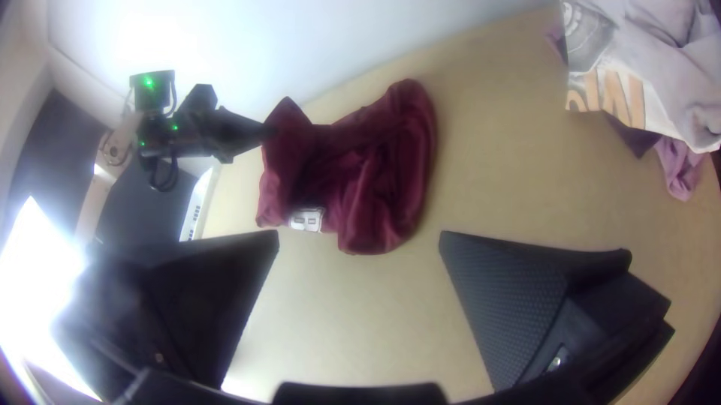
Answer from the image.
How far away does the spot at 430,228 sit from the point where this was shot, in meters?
approximately 0.299 meters
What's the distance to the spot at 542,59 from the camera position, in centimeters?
approximately 28.1 centimeters
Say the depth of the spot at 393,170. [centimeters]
approximately 35.3 centimeters
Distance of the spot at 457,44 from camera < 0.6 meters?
yes
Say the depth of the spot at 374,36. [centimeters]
approximately 55.2 centimeters
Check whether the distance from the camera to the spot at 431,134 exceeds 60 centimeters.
no
